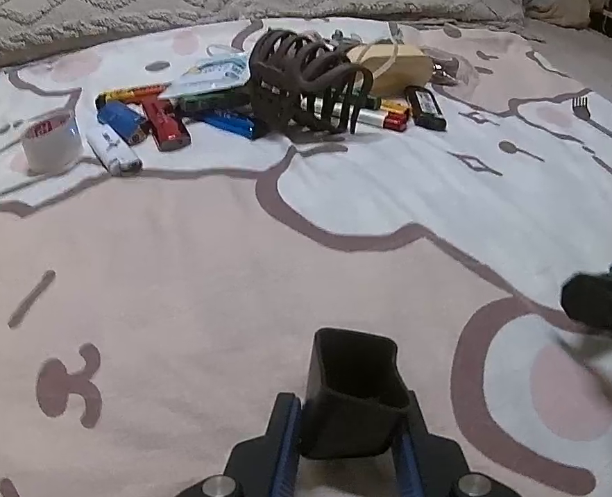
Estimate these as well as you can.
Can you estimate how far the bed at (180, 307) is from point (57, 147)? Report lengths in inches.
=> It's about 6.9 in.
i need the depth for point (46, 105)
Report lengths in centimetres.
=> 33.9 cm or so.
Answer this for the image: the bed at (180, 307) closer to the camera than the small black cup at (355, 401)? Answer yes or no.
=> No
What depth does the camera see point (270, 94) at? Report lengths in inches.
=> Somewhere near 10.4 in.
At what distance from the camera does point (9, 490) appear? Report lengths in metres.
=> Point (9, 490) sits about 0.098 m away.
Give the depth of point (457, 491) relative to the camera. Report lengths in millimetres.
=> It's roughly 68 mm from the lens.
